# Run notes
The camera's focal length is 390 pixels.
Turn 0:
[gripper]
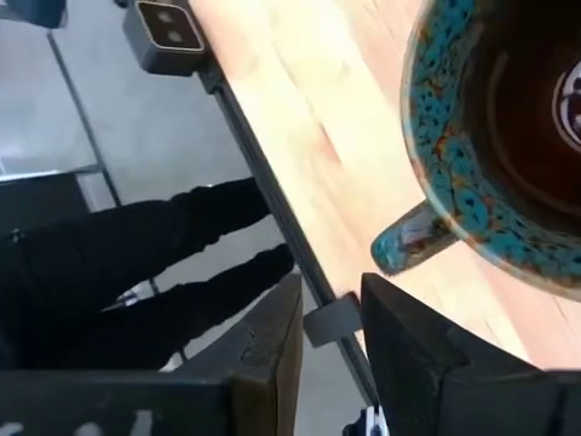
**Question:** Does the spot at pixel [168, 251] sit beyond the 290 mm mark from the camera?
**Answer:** Yes

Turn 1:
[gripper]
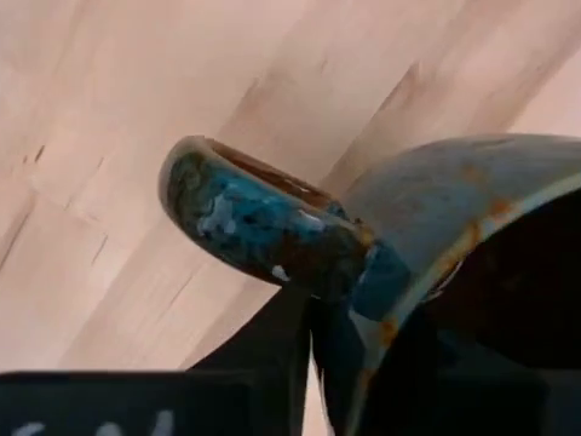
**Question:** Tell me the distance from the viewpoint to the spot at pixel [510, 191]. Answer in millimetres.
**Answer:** 62 mm

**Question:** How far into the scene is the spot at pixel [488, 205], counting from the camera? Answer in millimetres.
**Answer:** 62 mm

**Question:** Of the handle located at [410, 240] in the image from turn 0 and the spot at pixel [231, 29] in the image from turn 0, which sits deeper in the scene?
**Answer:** The spot at pixel [231, 29] in the image from turn 0

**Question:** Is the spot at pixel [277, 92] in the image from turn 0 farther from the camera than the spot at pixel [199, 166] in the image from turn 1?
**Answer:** Yes

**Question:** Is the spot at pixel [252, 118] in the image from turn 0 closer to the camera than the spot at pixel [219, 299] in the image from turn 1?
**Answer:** No

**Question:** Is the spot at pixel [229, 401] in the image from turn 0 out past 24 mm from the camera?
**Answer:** Yes

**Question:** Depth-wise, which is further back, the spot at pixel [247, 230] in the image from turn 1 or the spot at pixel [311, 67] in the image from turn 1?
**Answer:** The spot at pixel [311, 67] in the image from turn 1

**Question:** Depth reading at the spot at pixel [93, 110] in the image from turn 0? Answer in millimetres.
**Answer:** 2194 mm

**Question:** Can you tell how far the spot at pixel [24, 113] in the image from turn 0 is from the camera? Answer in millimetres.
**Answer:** 2877 mm

